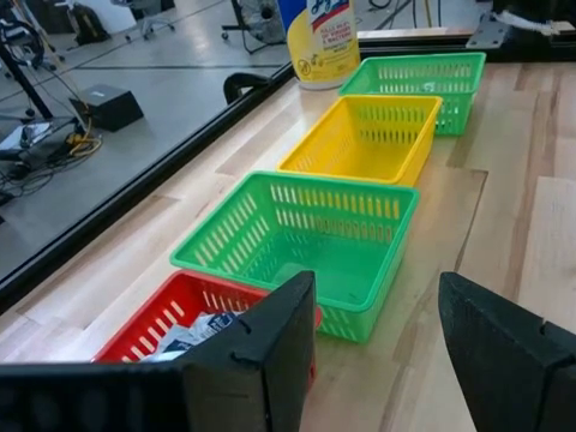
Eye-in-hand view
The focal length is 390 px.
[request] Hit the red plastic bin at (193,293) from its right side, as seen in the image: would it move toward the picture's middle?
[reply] no
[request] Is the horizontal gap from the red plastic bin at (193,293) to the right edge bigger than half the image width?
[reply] yes
